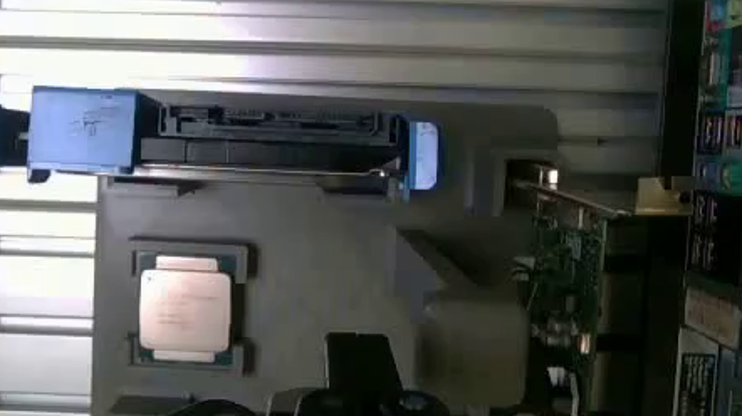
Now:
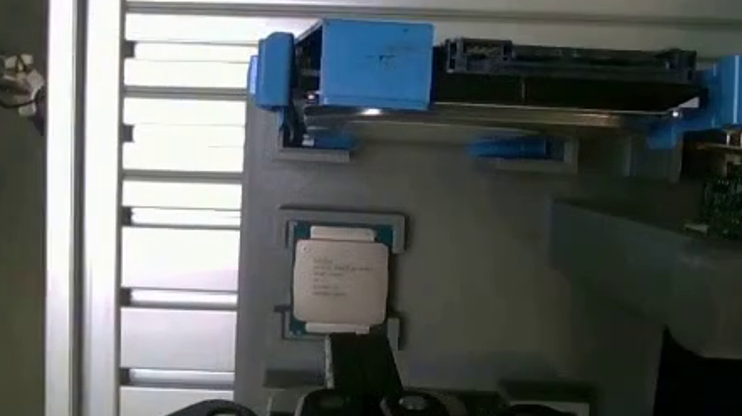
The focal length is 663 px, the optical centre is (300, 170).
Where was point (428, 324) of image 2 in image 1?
[278, 351]
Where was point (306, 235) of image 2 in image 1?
[151, 265]
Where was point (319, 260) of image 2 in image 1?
[164, 290]
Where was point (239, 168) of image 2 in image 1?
[93, 198]
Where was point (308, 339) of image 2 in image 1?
[155, 366]
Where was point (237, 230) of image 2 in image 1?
[92, 258]
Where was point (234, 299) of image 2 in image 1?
[91, 325]
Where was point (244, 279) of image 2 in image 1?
[98, 306]
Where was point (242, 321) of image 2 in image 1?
[97, 347]
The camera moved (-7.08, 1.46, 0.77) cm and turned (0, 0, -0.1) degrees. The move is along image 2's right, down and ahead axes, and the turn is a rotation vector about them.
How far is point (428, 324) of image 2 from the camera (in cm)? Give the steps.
Same point in image 1: (278, 351)
Lens distortion: small
Corrected for the turn = (278, 351) rotated by (0, 0, 0.1) degrees = (278, 351)
Disparity in x = 278 - 428 = -150 px
Pixels from centre = 278 - 300 = -22 px
Depth = (focal length * move right - pixels from centre * move ahead) / disparity = (663 * (-7.08) - (-22) * 0.77) / (-150) = (-4694.04 - (-16.94)) / (-150) = -4677.1 / (-150) = 31.2 cm
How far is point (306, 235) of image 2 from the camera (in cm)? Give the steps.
Same point in image 1: (151, 265)
Lens distortion: small
Corrected for the turn = (151, 265) rotated by (0, 0, 0.1) degrees = (151, 265)
Disparity in x = 151 - 306 = -155 px
Pixels from centre = 151 - 300 = -149 px
Depth = (focal length * move right - pixels from centre * move ahead) / disparity = (663 * (-7.08) - (-149) * 0.77) / (-155) = (-4694.04 - (-114.73)) / (-155) = -4579.31 / (-155) = 29.5 cm
